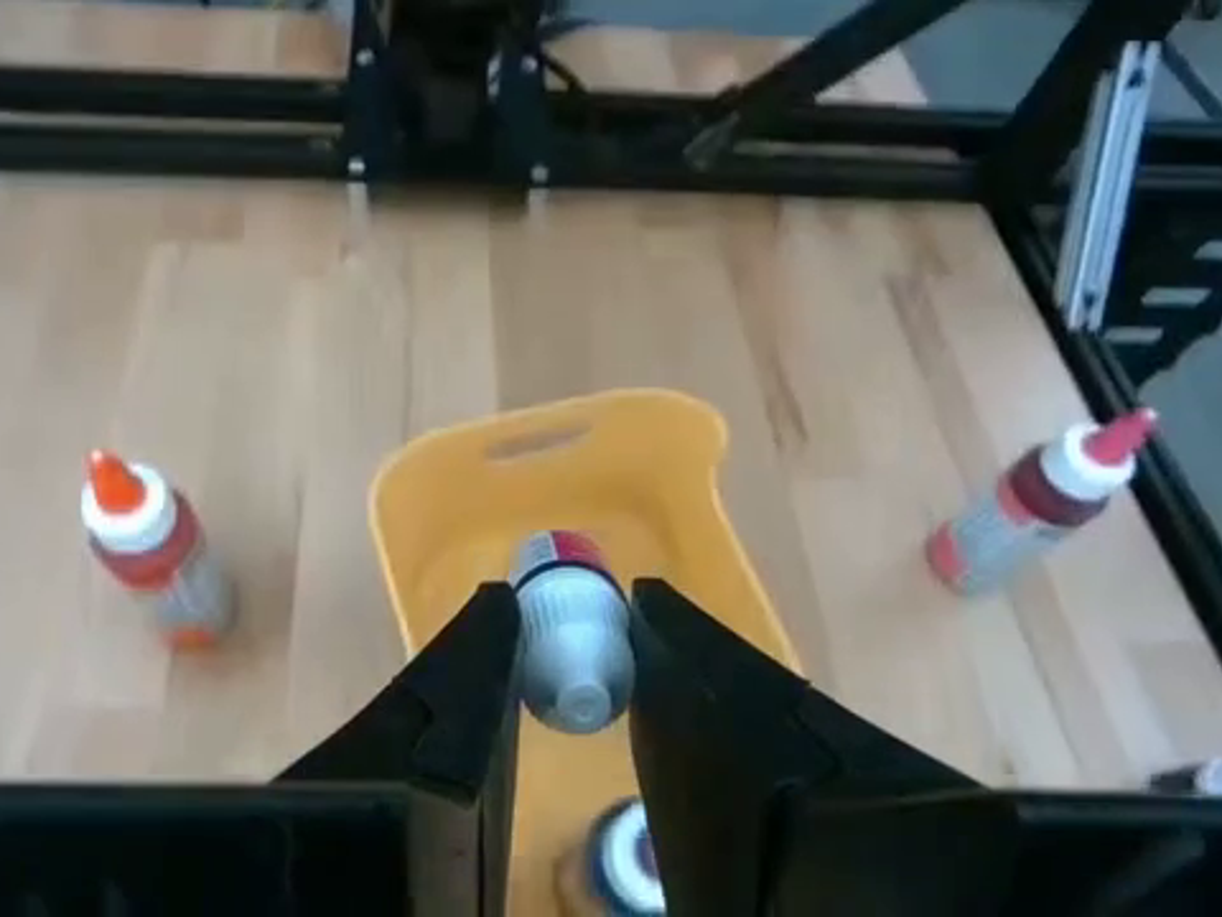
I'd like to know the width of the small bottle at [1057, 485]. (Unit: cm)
Around 3.4 cm across.
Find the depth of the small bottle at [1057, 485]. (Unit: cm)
I'd estimate 32.0 cm.
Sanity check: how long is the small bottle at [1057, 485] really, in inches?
It comes to about 4.5 in.
